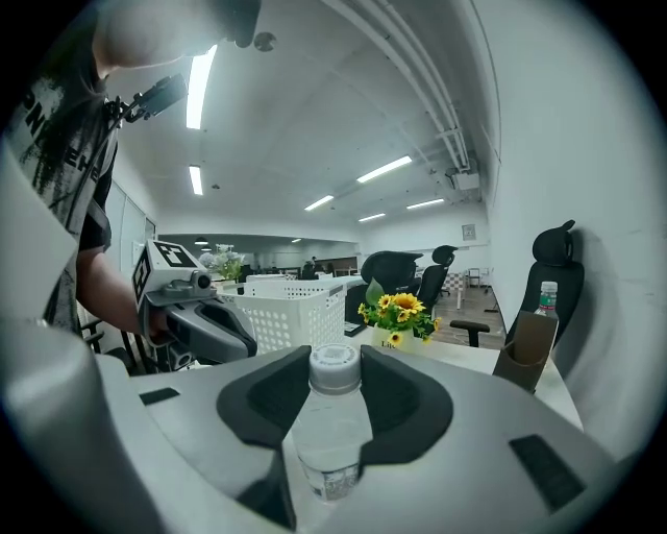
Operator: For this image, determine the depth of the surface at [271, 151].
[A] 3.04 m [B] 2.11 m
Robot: A
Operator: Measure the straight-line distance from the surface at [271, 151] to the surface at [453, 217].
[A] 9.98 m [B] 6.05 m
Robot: B
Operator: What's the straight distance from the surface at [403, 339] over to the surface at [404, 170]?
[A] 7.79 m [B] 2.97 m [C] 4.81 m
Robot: C
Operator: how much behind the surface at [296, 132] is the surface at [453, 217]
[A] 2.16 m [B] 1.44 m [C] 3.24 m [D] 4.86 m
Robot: A
